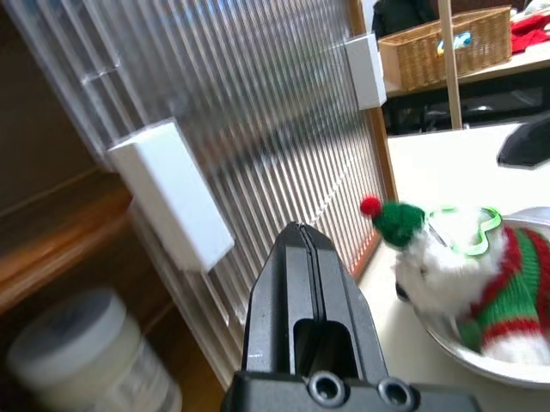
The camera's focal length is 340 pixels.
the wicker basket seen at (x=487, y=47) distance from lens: 79.1 cm.
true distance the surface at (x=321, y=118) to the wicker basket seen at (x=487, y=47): 79.0 cm.
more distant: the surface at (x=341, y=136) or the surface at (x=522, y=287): The surface at (x=341, y=136).
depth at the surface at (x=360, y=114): 28.8 cm.
